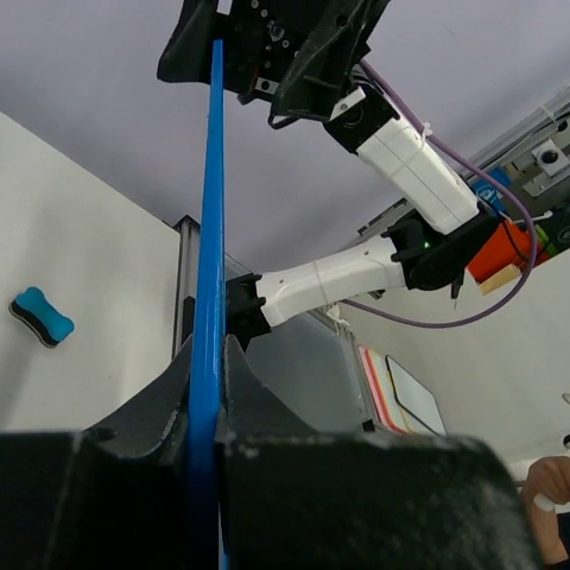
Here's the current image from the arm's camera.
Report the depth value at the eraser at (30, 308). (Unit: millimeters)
Around 533 millimeters.

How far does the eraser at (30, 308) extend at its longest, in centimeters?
About 7.2 centimeters, I think.

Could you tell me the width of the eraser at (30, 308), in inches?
Approximately 1.4 inches.

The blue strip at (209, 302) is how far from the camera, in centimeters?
Its depth is about 11.5 centimeters.

